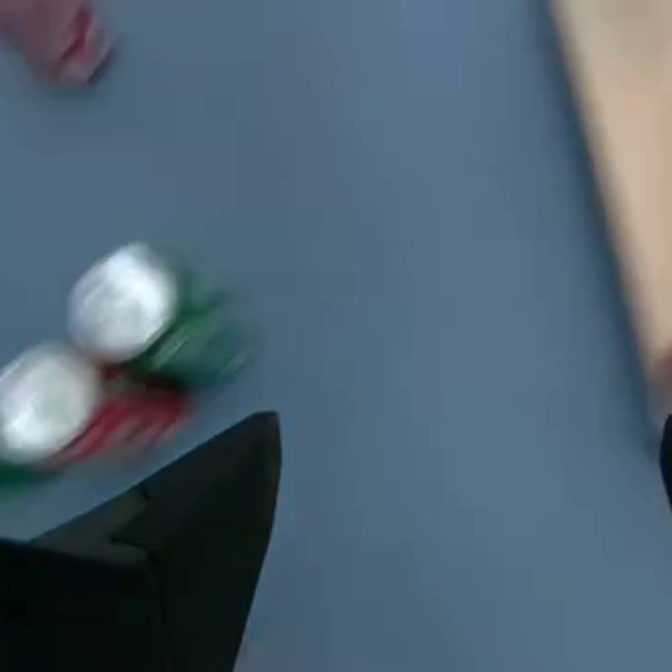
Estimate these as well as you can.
the red Coca-Cola can at pixel (x=68, y=411) depth along approach from fingertips: 7.0 inches
the green can at pixel (x=155, y=325) forward separation from the jaw tips along the tool axis: 7.7 inches
TCP lateral offset to the red Coca-Cola can at pixel (x=68, y=411): Left by 7.5 inches
the green can at pixel (x=155, y=325) horizontal offset from tool tip: Left by 5.8 inches
